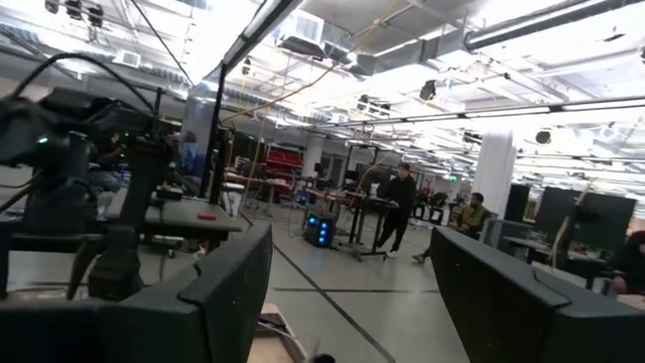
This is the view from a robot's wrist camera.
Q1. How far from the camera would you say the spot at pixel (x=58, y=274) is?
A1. 2.63 m

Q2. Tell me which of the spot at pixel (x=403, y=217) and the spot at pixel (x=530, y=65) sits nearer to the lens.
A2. the spot at pixel (x=530, y=65)

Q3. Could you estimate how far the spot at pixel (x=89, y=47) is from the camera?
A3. 4.69 m

